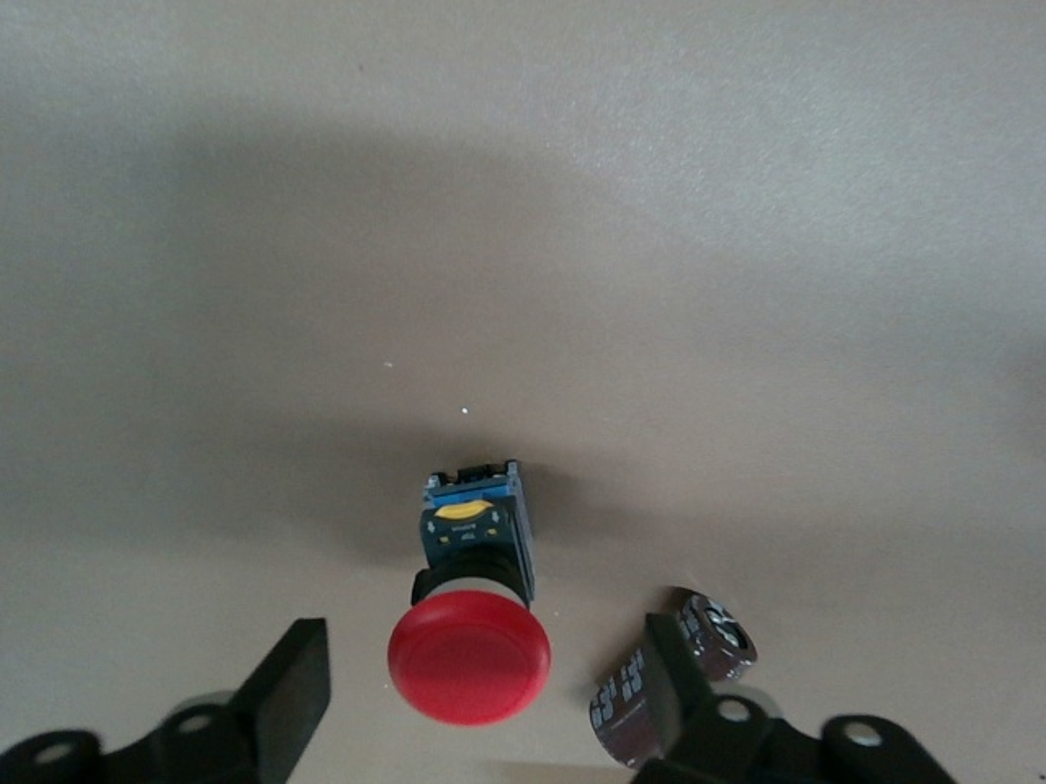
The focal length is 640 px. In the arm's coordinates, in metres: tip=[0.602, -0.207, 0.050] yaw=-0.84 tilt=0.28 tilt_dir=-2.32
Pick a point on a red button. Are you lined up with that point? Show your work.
Red button: at (468, 655)
Spot straight below the gripper: (488, 638)
Offset right in the image ≈ -0.003 m
Offset up in the image ≈ 0.010 m (measured parallel to the ground, though from here the point appears below the landing spot)
Image right, in the arm's axes = (cos(yaw), sin(yaw)) = (cos(-0.84), sin(-0.84)) = (0.667, -0.745)
Image up, in the arm's axes = (-sin(yaw), cos(yaw)) = (0.745, 0.667)
Move = offset right · image right + offset up · image up = -0.003 · (0.667, -0.745) + 0.010 · (0.745, 0.667) = (0.005, 0.009) m
Goal = tip + move = (0.602, -0.207) + (0.005, 0.009) = (0.607, -0.198) m
Length of the move = √(0.005² + 0.009²) = 0.010 m
Lined up (within 0.02 m)? 0.010 < 0.02, so yes
